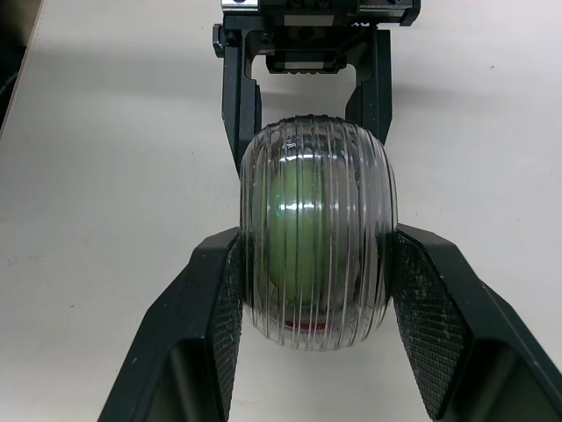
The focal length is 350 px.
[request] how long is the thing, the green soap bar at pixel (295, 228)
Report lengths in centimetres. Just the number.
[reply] 3.4
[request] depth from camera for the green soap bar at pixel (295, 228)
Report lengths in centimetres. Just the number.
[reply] 8.3
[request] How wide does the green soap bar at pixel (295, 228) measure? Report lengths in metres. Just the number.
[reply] 0.013
